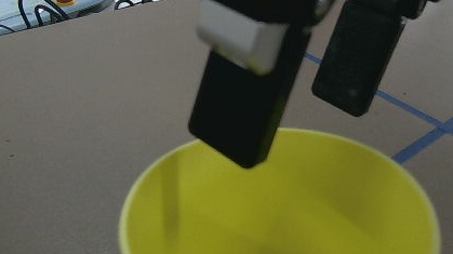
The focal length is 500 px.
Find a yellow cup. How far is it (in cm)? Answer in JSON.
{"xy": [319, 235], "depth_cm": 15.4}
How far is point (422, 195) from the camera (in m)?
0.13
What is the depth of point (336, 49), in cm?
18.4
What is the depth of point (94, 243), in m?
0.32
